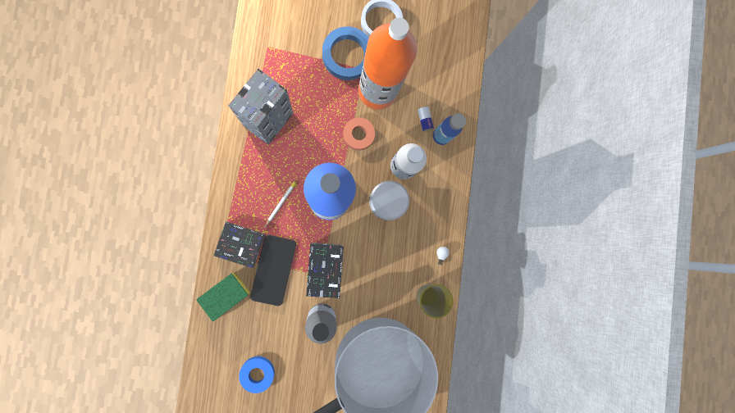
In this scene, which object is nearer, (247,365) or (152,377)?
(247,365)

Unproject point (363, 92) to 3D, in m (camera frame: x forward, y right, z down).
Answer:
(0.962, -0.008, -0.242)

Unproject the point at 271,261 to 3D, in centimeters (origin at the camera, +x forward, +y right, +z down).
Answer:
(97.1, -20.6, 11.8)

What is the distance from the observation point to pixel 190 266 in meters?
1.604

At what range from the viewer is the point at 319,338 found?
82.1cm

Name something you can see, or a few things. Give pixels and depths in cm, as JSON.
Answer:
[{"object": "bottle", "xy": [321, 324], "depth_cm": 82.7}, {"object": "can", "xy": [389, 200], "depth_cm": 97.6}, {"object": "box", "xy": [239, 244], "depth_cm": 94.8}, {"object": "sponge", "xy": [223, 296], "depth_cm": 93.2}]

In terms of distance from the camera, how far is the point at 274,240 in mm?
975

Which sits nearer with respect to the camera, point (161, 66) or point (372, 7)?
point (372, 7)

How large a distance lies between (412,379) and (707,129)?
1.655m

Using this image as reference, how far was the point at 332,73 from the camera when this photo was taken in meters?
1.009

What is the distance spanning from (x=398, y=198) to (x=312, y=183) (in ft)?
0.942

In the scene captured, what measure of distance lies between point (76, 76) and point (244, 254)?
1.167m

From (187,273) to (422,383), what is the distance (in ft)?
3.268

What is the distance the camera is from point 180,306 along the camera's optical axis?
5.223 ft

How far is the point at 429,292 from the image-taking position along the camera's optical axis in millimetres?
1001

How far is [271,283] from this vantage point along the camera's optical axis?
96.8 centimetres

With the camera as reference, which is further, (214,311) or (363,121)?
(363,121)

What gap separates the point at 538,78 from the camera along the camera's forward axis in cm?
115.2
